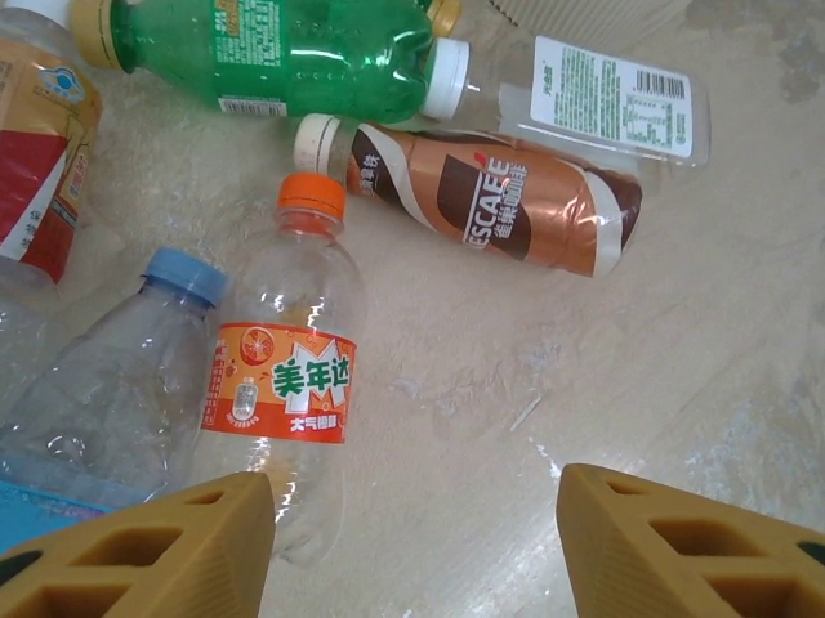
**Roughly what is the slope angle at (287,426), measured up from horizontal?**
9 degrees.

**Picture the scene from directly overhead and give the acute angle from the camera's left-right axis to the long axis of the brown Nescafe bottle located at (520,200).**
15 degrees.

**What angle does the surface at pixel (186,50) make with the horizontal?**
53 degrees.

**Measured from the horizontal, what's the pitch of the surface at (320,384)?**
32 degrees.

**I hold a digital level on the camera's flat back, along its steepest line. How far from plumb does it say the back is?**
73 degrees.

